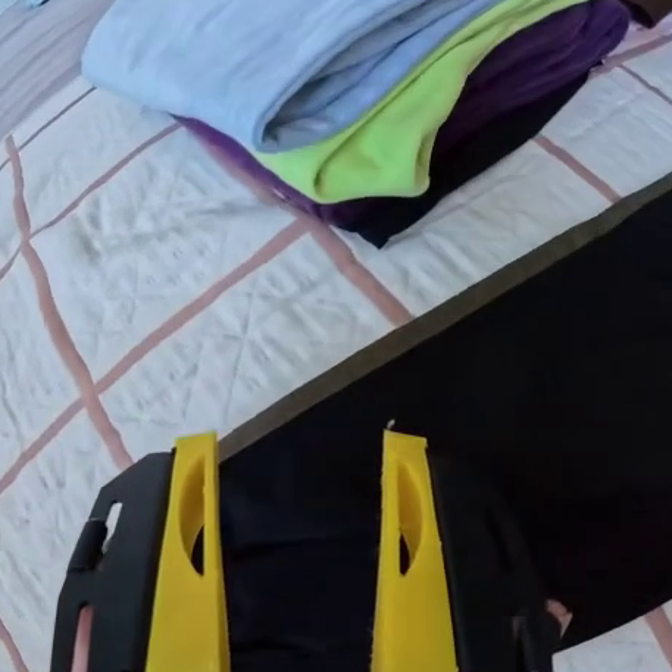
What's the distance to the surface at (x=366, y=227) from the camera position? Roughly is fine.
~0.34 metres
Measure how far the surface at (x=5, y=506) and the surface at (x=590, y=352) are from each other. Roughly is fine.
~0.55 metres
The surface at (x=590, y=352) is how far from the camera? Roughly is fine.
~0.29 metres
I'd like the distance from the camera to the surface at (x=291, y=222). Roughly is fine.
~0.37 metres
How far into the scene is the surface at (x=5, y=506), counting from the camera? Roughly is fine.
~0.30 metres
